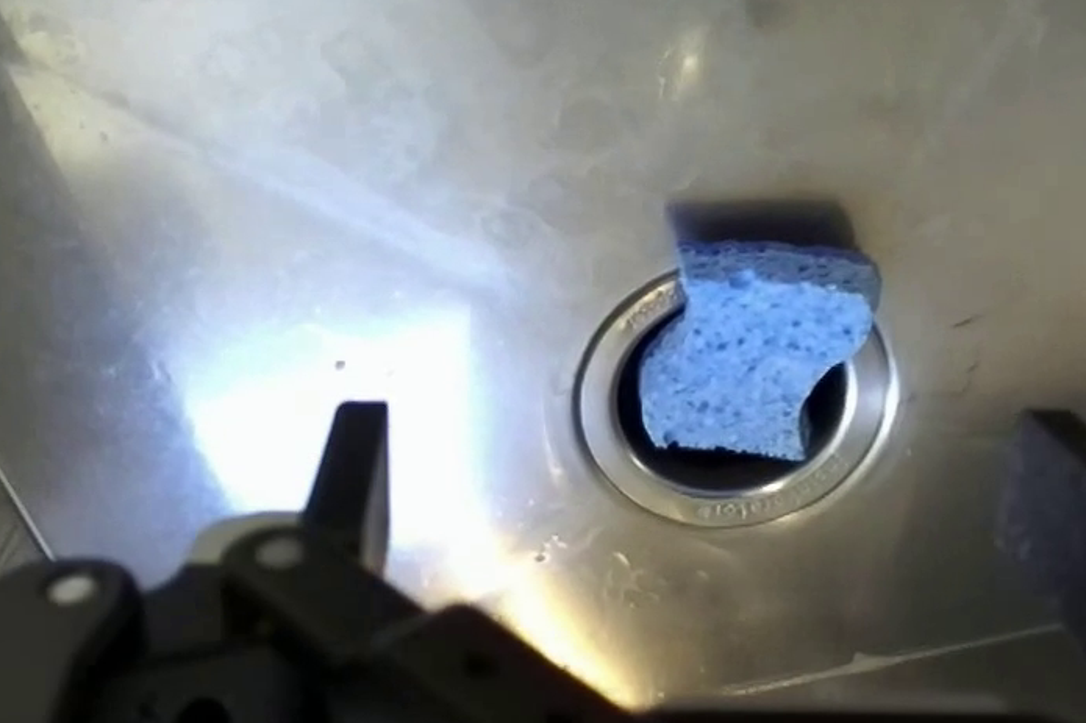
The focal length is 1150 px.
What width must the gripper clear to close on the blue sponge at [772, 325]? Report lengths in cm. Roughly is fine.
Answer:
7 centimetres
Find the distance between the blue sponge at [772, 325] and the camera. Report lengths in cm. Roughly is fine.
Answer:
40 centimetres
